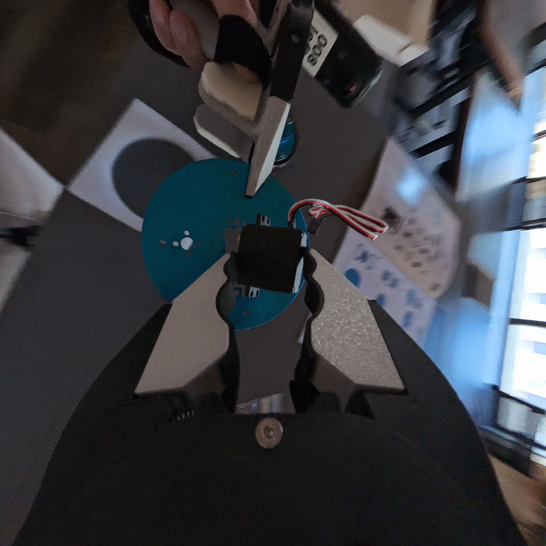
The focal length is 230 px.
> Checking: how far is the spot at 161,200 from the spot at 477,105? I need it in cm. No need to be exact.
219 centimeters
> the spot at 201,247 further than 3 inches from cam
yep
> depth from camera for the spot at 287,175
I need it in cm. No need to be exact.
33 centimeters
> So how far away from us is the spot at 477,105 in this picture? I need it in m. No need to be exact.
1.48 meters
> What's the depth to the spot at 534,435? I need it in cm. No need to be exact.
142 centimeters
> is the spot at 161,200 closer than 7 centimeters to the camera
nope
